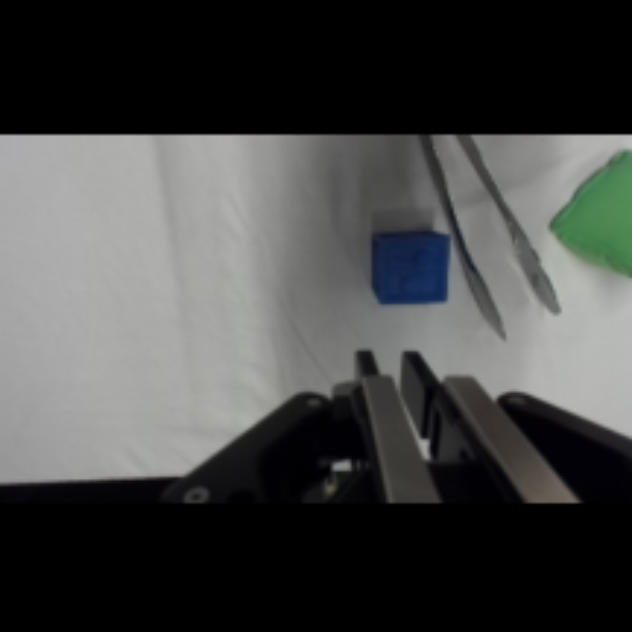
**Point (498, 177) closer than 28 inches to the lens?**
yes

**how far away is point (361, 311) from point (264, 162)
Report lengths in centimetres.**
Approximately 16.5 centimetres.

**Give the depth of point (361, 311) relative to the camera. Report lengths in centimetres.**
Its depth is about 35.4 centimetres.

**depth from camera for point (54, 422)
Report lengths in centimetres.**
It's roughly 39.8 centimetres from the lens.

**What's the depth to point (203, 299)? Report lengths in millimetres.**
It's about 355 millimetres away.

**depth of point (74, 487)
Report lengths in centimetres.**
Roughly 42.2 centimetres.

